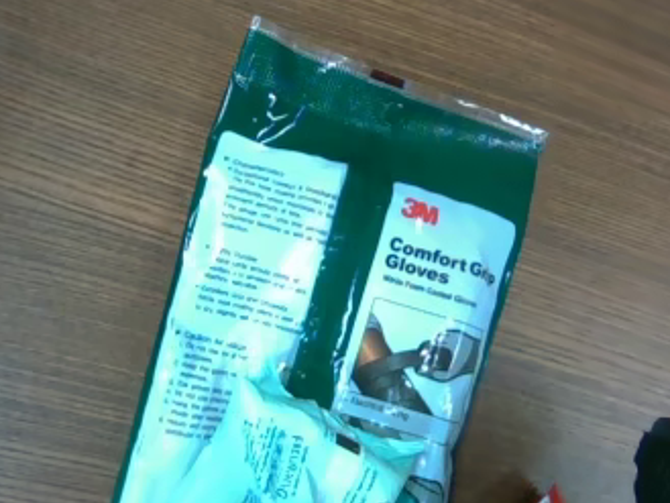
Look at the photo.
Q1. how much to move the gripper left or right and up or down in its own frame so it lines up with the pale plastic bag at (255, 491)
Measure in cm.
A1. 1.3 cm left and 10.6 cm down

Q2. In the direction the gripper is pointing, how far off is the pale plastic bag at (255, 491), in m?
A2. 0.090 m

